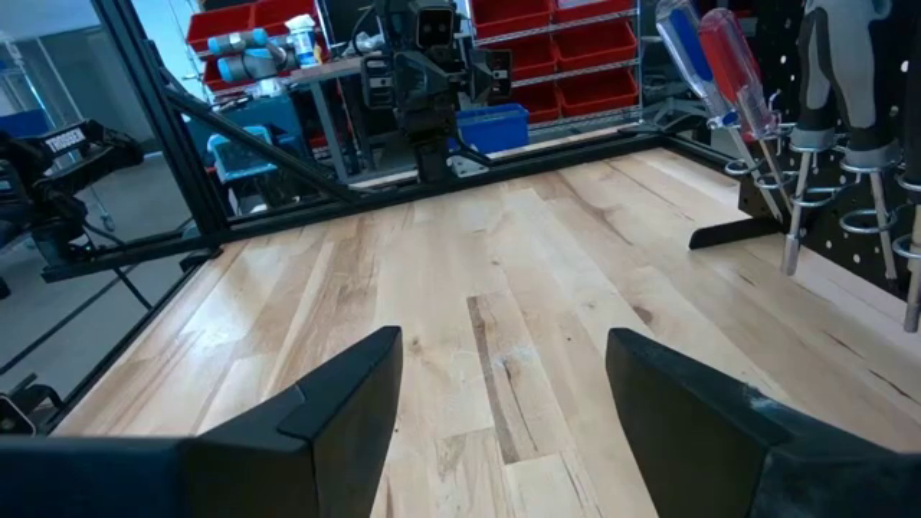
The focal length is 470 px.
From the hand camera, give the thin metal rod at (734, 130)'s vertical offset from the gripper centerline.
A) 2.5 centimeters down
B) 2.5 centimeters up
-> B
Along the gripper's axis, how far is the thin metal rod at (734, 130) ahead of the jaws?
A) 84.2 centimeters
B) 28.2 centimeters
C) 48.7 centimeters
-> B
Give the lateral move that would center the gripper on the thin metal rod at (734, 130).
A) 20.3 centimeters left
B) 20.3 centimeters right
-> B
